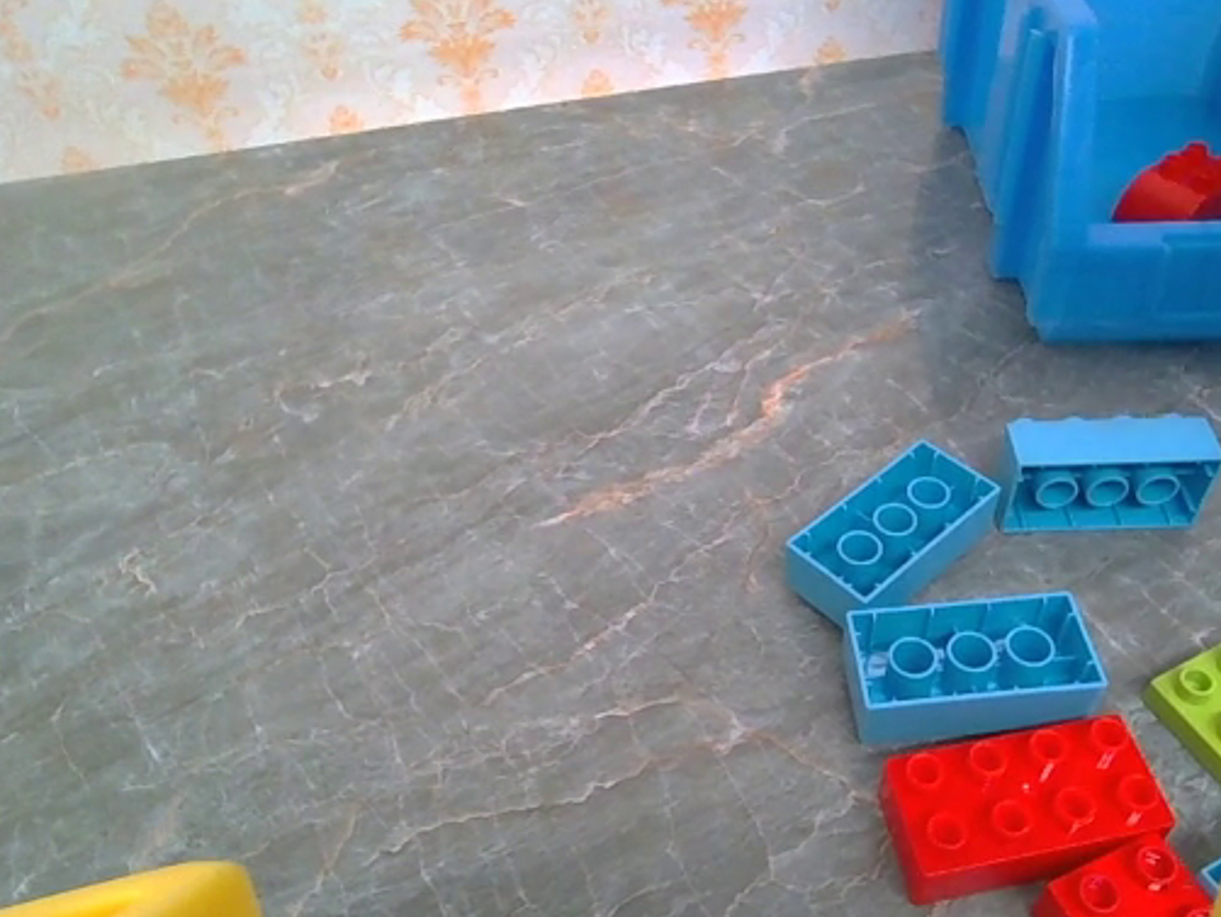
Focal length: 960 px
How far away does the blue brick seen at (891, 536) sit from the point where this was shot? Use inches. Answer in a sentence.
From the lens, the blue brick seen at (891, 536) is about 11.1 in away.
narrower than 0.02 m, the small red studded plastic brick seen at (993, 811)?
no
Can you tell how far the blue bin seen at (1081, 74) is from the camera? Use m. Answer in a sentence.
Looking through the camera, the blue bin seen at (1081, 74) is about 0.304 m away.
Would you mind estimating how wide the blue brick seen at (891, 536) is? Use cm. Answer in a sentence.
The blue brick seen at (891, 536) has a width of 3.5 cm.
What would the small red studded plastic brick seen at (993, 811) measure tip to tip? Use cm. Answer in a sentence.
In real life, the small red studded plastic brick seen at (993, 811) is about 6.5 cm long.
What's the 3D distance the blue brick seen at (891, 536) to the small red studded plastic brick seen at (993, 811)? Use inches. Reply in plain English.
Straight-line distance, the blue brick seen at (891, 536) to the small red studded plastic brick seen at (993, 811): 3.5 in.
